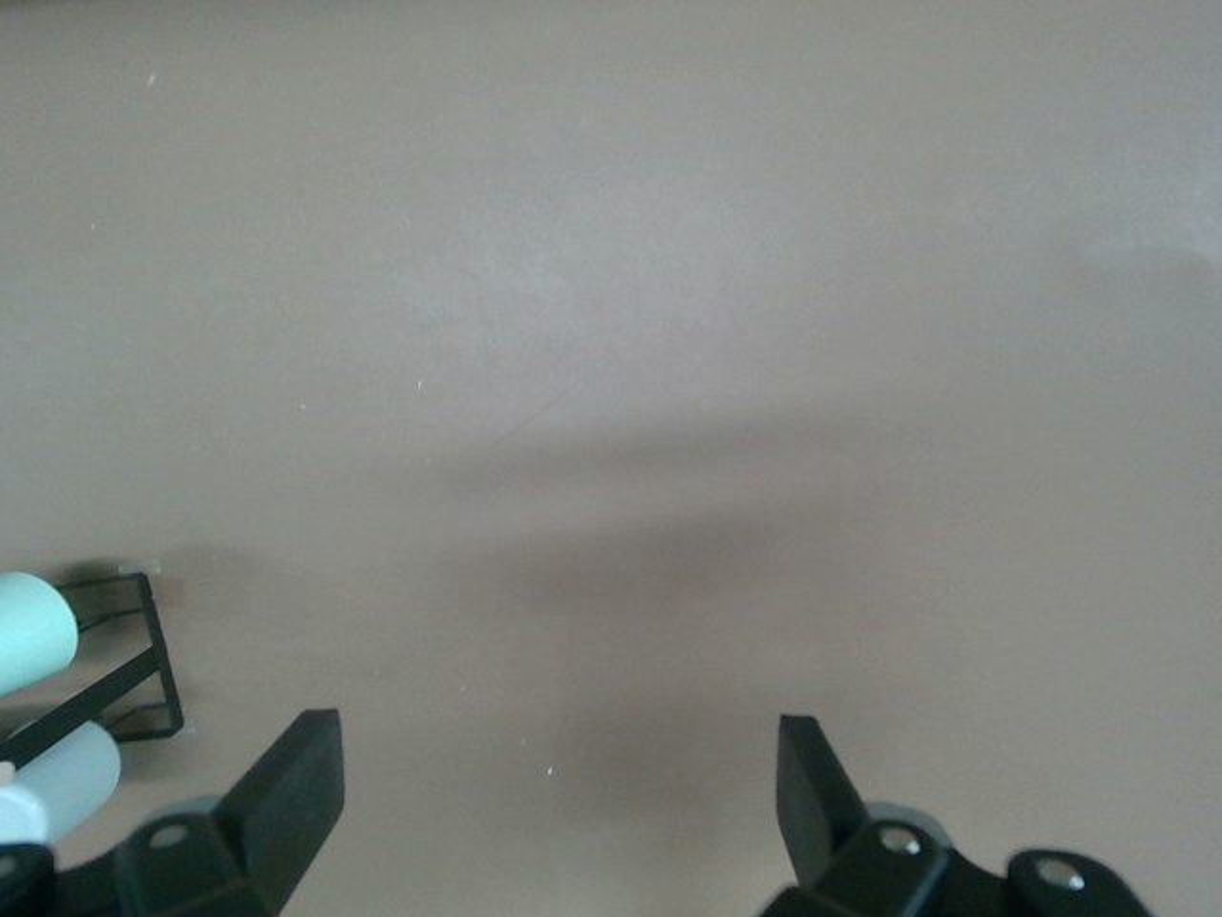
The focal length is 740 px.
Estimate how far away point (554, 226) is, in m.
0.533
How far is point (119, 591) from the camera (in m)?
0.560
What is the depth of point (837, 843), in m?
0.113
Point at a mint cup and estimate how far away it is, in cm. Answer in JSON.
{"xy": [31, 631], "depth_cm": 45.4}
